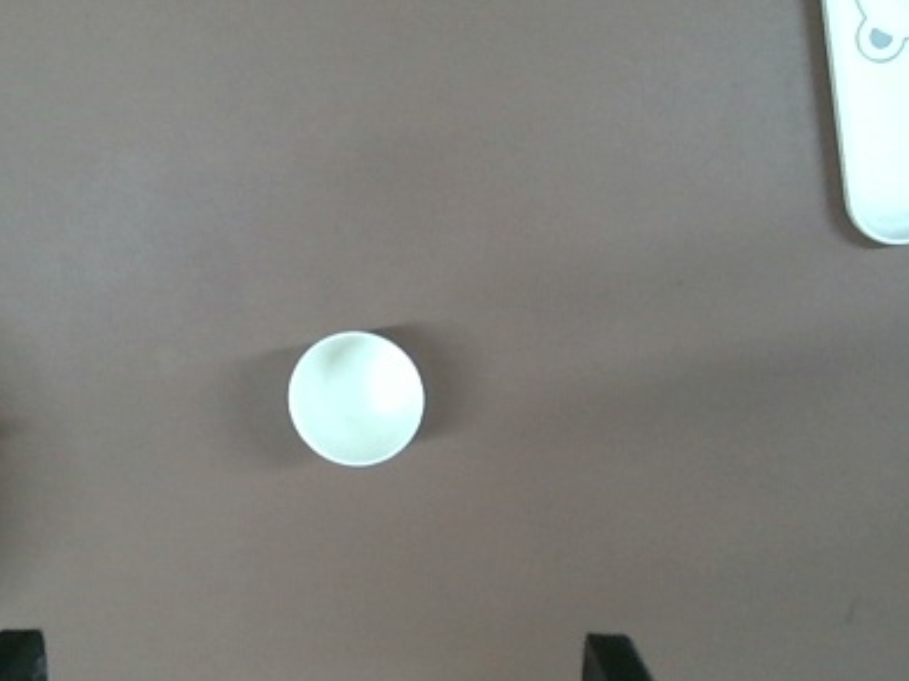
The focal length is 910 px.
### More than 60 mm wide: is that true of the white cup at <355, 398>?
yep

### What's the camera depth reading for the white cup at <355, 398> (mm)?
approx. 593 mm

